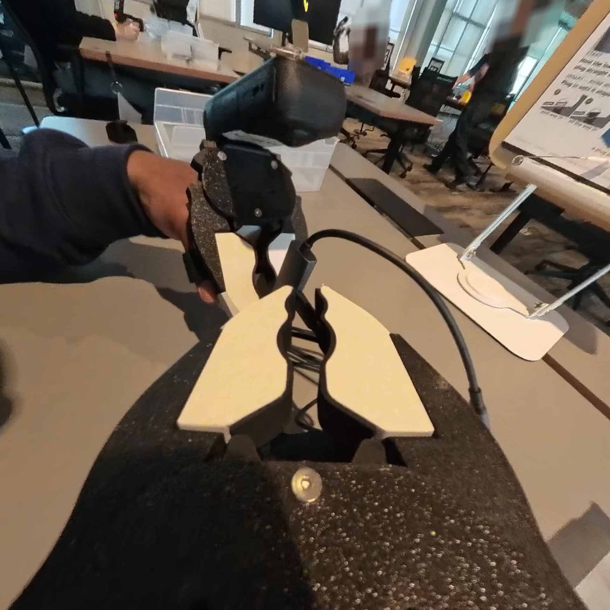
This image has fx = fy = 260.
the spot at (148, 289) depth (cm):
28.0
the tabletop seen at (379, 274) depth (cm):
38.9
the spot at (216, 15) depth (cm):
487.5
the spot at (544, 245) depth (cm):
266.3
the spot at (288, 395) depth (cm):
7.3
